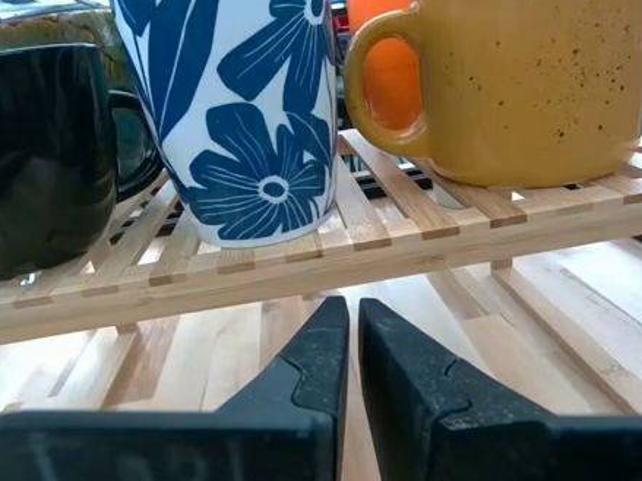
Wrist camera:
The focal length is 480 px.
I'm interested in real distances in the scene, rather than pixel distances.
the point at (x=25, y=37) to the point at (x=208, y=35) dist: 0.26 m
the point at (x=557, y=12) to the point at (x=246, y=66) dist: 0.11 m
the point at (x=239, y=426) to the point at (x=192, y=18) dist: 0.16 m
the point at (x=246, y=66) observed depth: 0.17 m
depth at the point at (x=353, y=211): 0.22 m
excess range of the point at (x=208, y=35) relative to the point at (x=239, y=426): 0.13 m
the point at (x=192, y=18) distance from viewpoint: 0.16 m
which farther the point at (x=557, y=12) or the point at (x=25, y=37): the point at (x=25, y=37)
